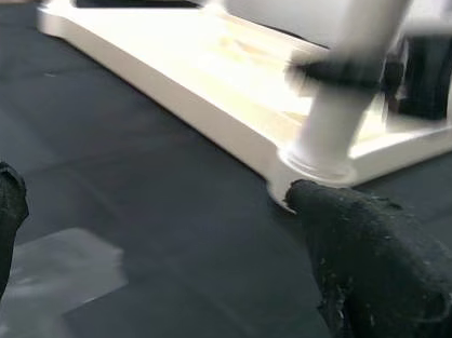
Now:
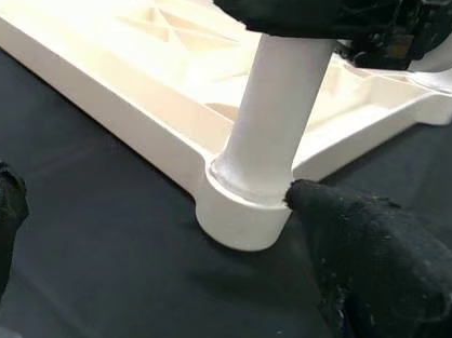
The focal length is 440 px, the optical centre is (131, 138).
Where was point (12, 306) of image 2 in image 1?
[118, 231]
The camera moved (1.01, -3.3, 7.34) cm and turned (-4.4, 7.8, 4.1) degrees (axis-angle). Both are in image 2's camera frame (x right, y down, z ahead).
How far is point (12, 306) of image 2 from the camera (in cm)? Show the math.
In image 1: (118, 231)
Lens distortion: small
Without the rotation = (118, 231) rotated by (4.4, -7.8, -4.1) degrees = (64, 200)
Shift in y = 200 − 306 = -106 px
Pixels from centre = 200 − 138 = 62 px
Depth = (focal length × move down − pixels from centre × move ahead) ÷ shift = (440 × (-3.3) − 62 × 7.34) ÷ (-106) = (-1452 − 455.08) ÷ (-106) = -1907.08 ÷ (-106) = 18.0 cm
